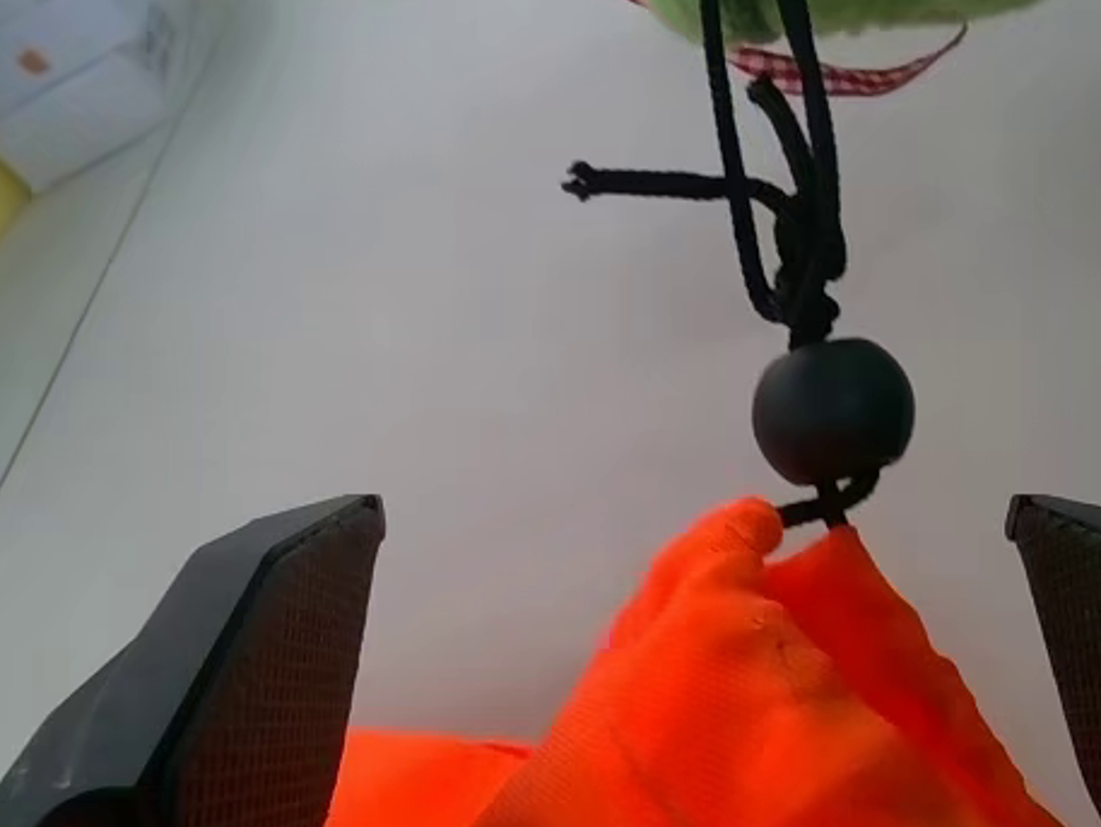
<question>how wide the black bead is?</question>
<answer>17 millimeters</answer>
